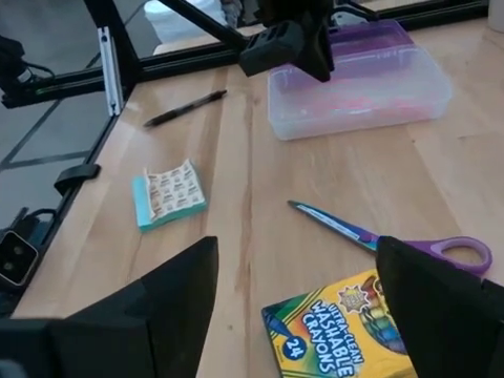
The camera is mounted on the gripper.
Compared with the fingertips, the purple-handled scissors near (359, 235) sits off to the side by 3 inches right.
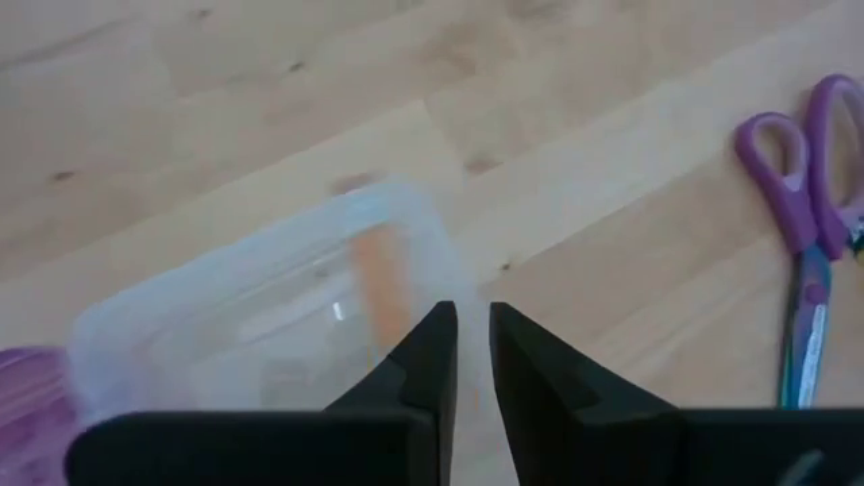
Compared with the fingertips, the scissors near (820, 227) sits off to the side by 7 inches right.
